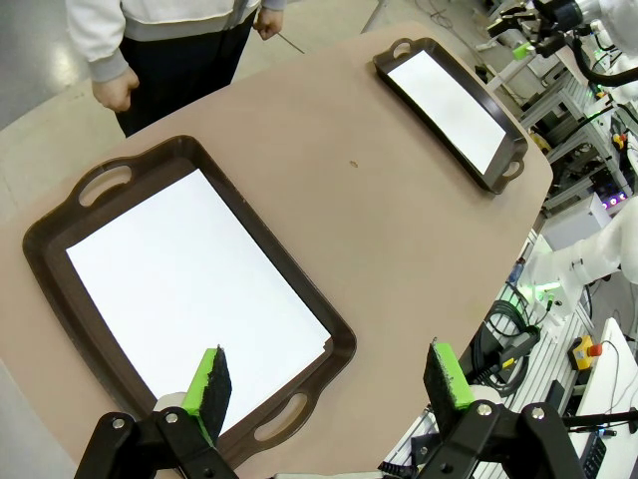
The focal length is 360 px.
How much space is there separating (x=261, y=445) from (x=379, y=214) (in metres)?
0.39

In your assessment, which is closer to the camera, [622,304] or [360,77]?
[360,77]

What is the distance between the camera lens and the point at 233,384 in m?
0.41

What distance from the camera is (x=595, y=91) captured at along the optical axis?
2.04 m

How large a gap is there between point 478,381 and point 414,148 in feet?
1.72

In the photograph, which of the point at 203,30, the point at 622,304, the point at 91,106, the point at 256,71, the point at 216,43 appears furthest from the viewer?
the point at 622,304

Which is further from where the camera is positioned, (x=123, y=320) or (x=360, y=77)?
(x=360, y=77)

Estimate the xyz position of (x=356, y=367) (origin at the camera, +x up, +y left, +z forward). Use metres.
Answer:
(-0.160, -0.044, 0.487)

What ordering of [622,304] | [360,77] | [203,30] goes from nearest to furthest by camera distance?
1. [203,30]
2. [360,77]
3. [622,304]

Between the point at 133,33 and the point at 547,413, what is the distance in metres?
0.69

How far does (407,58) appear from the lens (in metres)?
0.77

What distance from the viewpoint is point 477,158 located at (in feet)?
2.41

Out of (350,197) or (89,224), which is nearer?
(89,224)

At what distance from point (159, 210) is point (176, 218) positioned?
28 mm

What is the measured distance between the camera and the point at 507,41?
3311mm

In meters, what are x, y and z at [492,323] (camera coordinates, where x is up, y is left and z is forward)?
(-0.172, -0.413, 0.806)

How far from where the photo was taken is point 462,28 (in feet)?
9.97

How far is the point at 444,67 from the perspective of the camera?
817 mm

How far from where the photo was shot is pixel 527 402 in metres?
0.79

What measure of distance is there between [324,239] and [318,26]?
2.18 m

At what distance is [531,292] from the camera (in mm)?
879

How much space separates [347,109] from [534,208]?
0.53 metres

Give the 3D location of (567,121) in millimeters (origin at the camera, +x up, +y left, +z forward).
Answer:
(1061, -1947, 2281)
